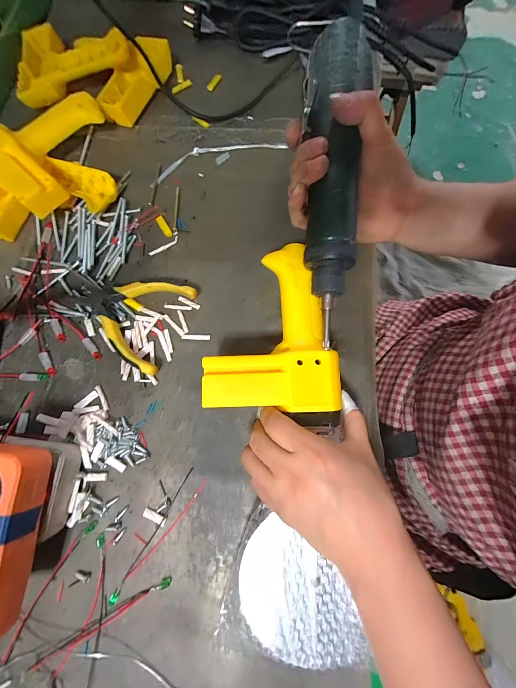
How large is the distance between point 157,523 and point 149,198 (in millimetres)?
357

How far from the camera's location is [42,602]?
219 millimetres

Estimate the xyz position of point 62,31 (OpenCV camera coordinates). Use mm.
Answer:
(-310, -497, 403)

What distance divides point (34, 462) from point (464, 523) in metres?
0.358

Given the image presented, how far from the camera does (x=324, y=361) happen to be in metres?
0.207

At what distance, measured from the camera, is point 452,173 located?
48.26 inches

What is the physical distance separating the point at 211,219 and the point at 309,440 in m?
0.266

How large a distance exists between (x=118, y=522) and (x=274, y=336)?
22.5 cm

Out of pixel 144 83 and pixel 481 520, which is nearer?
pixel 481 520

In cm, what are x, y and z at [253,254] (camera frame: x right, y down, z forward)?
(-0.5, -10.3, 29.2)

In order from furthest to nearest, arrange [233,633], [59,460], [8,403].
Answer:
[8,403], [59,460], [233,633]

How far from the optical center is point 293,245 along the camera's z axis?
0.236 meters

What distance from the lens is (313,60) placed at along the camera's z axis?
0.199 meters

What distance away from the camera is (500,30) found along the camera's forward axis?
1.312 metres

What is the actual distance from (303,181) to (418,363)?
24.4cm

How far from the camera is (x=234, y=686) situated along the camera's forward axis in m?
0.201

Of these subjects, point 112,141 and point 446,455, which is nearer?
point 446,455

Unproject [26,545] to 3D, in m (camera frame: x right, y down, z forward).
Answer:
(-0.176, 0.153, 0.192)

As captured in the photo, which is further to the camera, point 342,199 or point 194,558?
point 194,558

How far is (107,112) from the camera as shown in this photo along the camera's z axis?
32.3 cm

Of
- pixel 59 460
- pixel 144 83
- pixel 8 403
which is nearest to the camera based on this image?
pixel 59 460

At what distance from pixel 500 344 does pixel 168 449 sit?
283 millimetres

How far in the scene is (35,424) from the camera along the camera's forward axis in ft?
0.822
